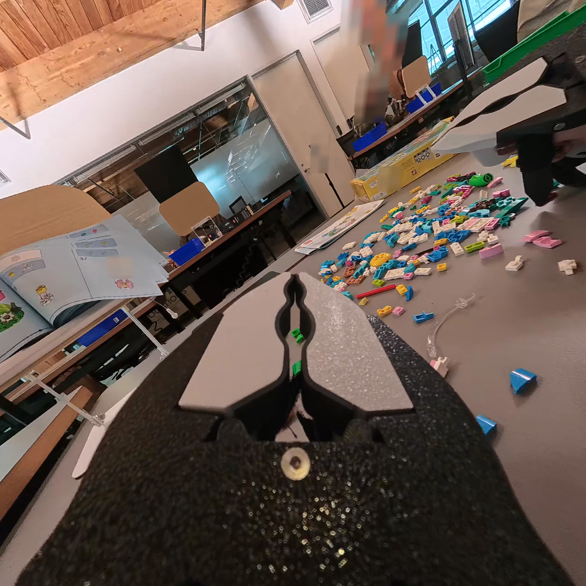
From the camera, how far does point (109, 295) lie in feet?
1.159

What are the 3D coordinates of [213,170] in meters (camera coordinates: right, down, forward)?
(-1.199, -1.852, 3.706)

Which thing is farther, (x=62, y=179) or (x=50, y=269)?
(x=62, y=179)

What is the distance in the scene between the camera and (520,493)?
0.104 m

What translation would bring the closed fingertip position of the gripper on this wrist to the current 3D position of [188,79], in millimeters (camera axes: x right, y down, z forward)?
(-1413, -2870, 3177)

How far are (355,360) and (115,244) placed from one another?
0.497 m

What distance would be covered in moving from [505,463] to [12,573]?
17.63 inches

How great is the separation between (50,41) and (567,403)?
465.1cm

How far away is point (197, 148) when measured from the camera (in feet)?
11.797

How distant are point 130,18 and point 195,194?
3217 millimetres

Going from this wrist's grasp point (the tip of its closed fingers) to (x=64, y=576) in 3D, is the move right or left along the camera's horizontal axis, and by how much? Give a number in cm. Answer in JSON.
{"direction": "left", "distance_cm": 3.5}

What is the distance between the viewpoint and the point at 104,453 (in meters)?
0.054

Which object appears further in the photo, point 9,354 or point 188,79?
point 188,79

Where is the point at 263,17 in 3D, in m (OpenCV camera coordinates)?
(-0.423, -3.951, 3.530)

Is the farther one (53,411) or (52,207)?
(53,411)

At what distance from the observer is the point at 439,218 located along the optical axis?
347mm

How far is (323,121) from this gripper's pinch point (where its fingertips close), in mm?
4986

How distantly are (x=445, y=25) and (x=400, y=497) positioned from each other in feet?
21.903

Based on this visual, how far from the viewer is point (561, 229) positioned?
21.0cm

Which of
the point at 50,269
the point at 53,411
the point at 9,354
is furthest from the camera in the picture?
the point at 53,411

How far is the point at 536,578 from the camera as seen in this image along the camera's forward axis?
3.9 centimetres

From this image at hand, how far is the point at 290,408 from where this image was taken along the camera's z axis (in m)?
0.213

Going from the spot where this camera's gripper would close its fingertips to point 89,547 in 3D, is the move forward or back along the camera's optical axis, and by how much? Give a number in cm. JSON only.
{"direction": "back", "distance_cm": 10.4}

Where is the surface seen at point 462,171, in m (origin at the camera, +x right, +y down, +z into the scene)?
(0.315, -0.226, 0.458)

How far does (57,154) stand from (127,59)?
143.5 cm

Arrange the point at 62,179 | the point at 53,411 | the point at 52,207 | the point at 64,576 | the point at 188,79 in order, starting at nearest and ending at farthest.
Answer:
the point at 64,576, the point at 52,207, the point at 53,411, the point at 62,179, the point at 188,79

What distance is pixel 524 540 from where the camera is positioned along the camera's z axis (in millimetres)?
43
